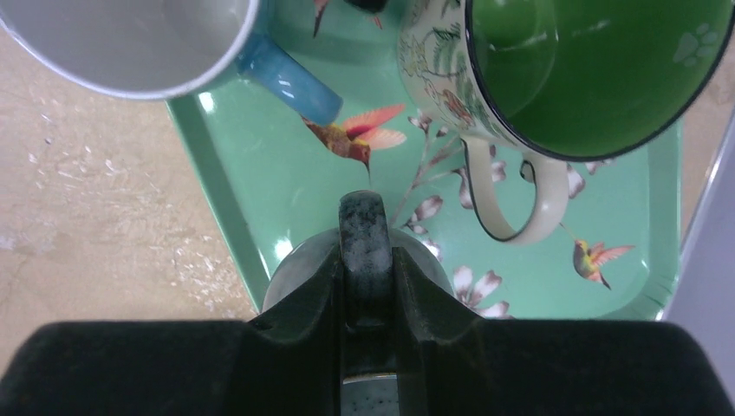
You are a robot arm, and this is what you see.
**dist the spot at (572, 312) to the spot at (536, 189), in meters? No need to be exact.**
0.19 metres.

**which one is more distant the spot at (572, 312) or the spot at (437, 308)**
The spot at (572, 312).

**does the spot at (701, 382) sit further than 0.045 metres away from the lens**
No.

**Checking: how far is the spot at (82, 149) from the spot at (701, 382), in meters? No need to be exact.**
0.28 metres.

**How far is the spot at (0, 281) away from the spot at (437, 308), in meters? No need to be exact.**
0.29 metres.

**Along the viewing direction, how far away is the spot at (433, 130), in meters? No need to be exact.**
0.24 metres.

